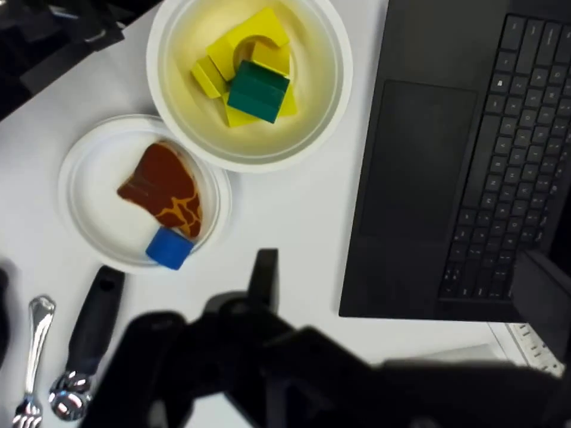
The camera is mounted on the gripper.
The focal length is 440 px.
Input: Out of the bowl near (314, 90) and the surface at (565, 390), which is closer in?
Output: The surface at (565, 390) sits closer.
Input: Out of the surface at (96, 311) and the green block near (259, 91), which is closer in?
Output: The green block near (259, 91) sits closer.
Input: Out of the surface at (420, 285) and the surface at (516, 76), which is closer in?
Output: The surface at (516, 76) sits closer.
